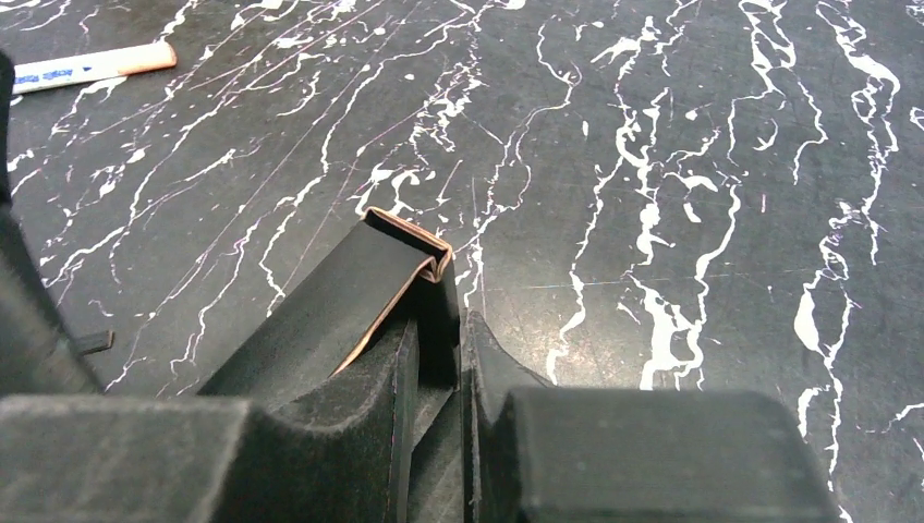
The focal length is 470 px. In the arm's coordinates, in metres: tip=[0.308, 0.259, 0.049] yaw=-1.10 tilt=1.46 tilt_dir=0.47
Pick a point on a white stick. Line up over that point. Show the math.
White stick: pixel (120, 62)
Where the gripper would land: (437, 322)
Offset right in the image ~ -0.183 m
Offset up in the image ~ 0.175 m
Image right, in the arm's axes = (cos(yaw), sin(yaw)) = (cos(-1.10), sin(-1.10)) = (0.454, -0.891)
Image up, in the arm's axes = (-sin(yaw), cos(yaw)) = (0.891, 0.454)
Move = offset right * image right + offset up * image up = -0.183 * (0.454, -0.891) + 0.175 * (0.891, 0.454) = (0.073, 0.243) m
New position = tip + move = (0.308, 0.259) + (0.073, 0.243) = (0.381, 0.502) m
Length of the move = sqrt(0.073**2 + 0.243**2) = 0.254 m
Lined up before moving (within 0.02 m)? 0.254 >= 0.02, so no
